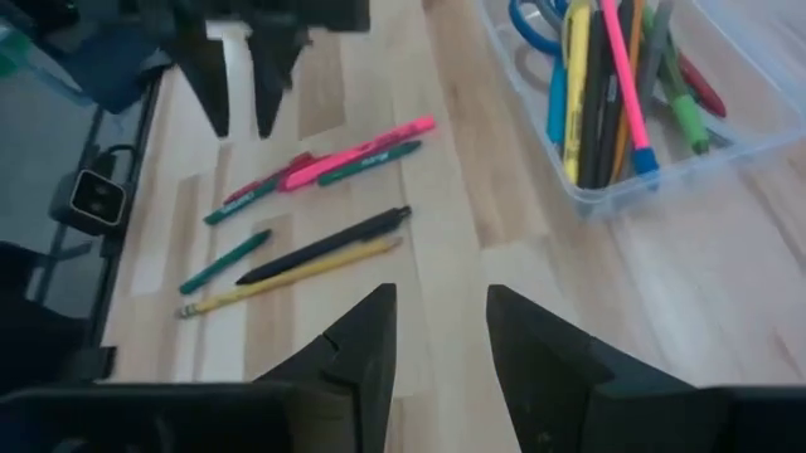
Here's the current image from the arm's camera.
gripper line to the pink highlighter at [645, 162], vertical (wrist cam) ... up 1.0 centimeters
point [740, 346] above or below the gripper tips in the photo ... below
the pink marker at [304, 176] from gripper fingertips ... 25.2 centimeters
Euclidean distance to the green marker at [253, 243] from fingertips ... 25.2 centimeters
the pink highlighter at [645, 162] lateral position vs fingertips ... right 12.6 centimeters
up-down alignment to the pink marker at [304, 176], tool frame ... down 2.1 centimeters
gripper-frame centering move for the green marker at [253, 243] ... left 13.1 centimeters, down 6.8 centimeters
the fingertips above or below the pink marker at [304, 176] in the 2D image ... below
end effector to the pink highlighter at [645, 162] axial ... 13.5 centimeters
